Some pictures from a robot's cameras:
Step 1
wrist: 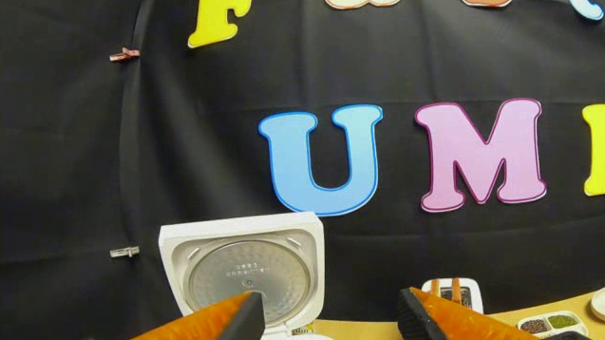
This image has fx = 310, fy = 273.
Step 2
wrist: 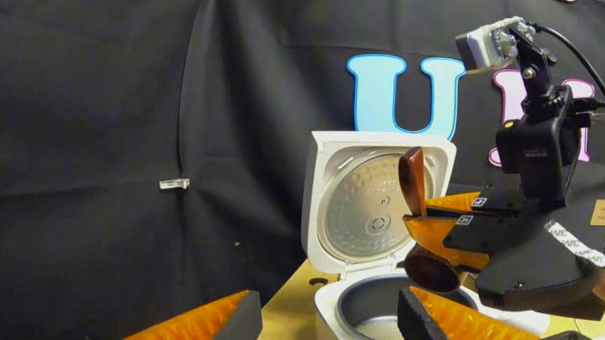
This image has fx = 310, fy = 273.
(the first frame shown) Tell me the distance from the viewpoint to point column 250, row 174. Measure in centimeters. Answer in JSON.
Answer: {"estimate_cm": 83.0}
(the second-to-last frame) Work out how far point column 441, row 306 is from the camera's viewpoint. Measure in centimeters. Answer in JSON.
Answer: {"estimate_cm": 11.7}
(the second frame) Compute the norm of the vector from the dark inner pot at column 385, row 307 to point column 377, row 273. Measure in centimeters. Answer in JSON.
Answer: {"estimate_cm": 7.2}
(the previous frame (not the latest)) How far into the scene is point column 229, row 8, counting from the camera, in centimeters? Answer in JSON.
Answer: {"estimate_cm": 83.9}
